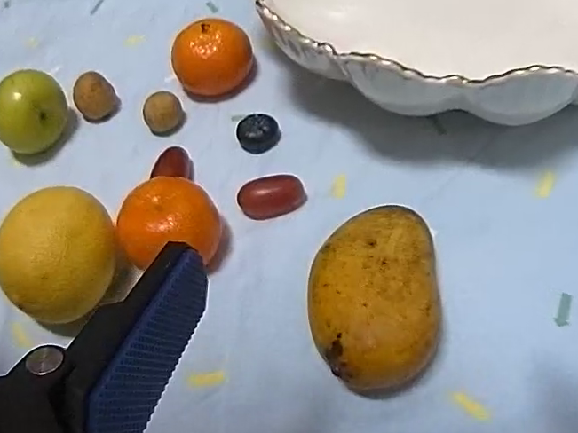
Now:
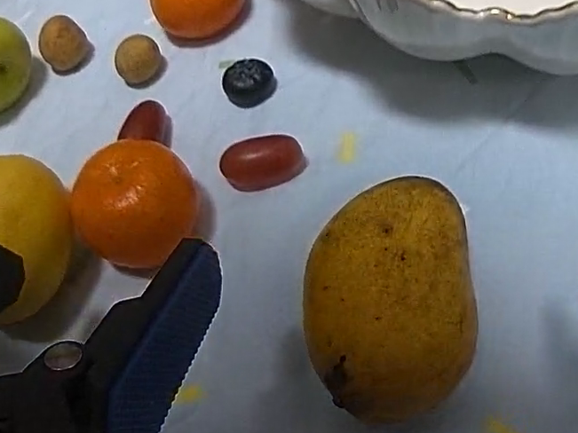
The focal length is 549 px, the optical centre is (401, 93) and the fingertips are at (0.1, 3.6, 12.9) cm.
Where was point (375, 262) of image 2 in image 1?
[362, 265]
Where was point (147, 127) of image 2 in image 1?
[175, 167]
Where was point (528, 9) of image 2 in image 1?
[479, 75]
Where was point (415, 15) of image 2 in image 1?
[392, 81]
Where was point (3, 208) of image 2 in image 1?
[65, 227]
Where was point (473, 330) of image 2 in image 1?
[439, 316]
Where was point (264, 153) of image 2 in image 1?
[273, 189]
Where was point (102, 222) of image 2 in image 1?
[146, 240]
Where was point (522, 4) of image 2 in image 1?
[475, 71]
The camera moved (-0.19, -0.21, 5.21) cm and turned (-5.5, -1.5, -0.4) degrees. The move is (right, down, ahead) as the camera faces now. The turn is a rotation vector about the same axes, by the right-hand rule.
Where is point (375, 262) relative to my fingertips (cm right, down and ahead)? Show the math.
Match in image 1: (362, 265)
Lens distortion: small
Without the rotation = (362, 265) rotated by (5.5, 1.5, 0.4) degrees = (376, 208)
Parallax in y = 208 - 262 = -54 px
Pixels from centre = 208 - 93 = 115 px
Depth = (focal length * move down - pixels from centre * move ahead) / parallax = (549 * (-0.21) - 115 * 5.21) / (-54) = (-115.29 - 599.15) / (-54) = -714.44 / (-54) = 13.2 cm
Right of the camera ~ -0.7 cm
Down from the camera ~ 4.2 cm
From the fingertips = (right, down, depth) - fingertips = (-0.7, 4.2, 13.2) - (0.1, 3.6, 12.9) = (-0.8, 0.6, 0.3) cm
Would the fingertips close on that exact spot? yes
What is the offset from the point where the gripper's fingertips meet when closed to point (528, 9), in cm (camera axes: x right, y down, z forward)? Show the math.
Match in image 1: (479, 75)
Lens distortion: too large to triangulate
Depth by eye ~ 24.4 cm
Right of the camera ~ 5.8 cm
Down from the camera ~ -3.9 cm
From the fingertips = (right, down, depth) - fingertips = (5.8, -3.9, 24.4) - (0.1, 3.6, 12.9) = (5.7, -7.5, 11.5) cm
Would the fingertips close on that exact spot? no
